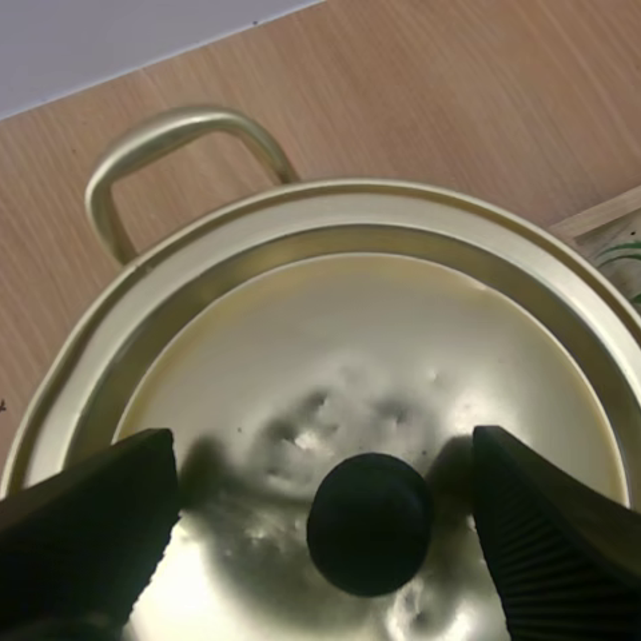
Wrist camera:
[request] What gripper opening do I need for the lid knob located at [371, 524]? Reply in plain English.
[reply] I'd put it at 2.6 cm.
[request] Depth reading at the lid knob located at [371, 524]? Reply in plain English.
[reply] I'd estimate 10.7 cm.
